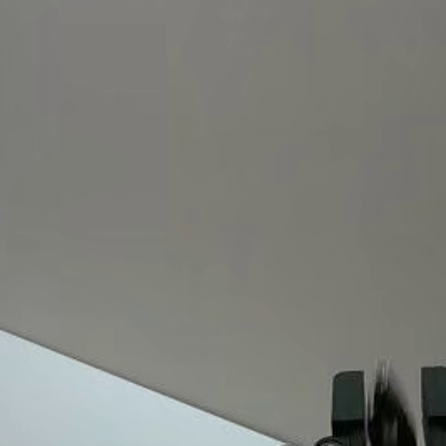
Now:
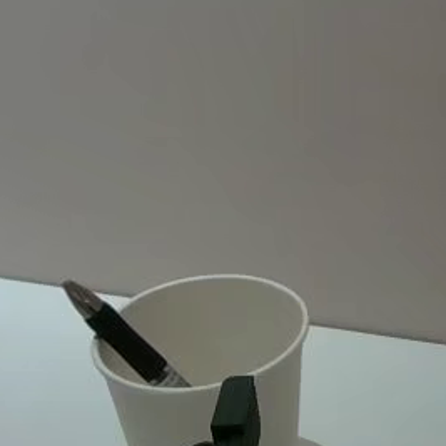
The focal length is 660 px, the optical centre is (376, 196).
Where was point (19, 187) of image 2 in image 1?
[186, 298]
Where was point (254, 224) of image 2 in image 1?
hidden
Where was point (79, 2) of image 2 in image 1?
[283, 117]
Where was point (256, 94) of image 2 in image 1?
out of view
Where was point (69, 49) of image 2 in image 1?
[264, 164]
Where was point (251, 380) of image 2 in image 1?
on the gripper
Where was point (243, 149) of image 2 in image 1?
[441, 304]
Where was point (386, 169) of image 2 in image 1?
out of view
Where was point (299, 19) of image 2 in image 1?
out of view
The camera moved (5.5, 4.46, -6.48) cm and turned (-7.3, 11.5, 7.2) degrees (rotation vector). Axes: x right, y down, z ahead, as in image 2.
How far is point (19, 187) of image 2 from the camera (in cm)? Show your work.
In image 1: (186, 298)
Lens distortion: small
Corrected for the turn = (186, 298) rotated by (7.3, -11.5, -7.2) degrees = (46, 251)
Parallax in y = 251 - 187 = 64 px
Pixels from centre = 251 - 196 = 55 px
Depth = (focal length * move down - pixels from centre * move ahead) / parallax = (660 * 4.46 - 55 * (-6.48)) / 64 = (2943.6 - (-356.4)) / 64 = 3300 / 64 = 51.6 cm
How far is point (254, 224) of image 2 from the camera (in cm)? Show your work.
In image 1: hidden, so can't triangulate
Estimated depth: about 46.3 cm
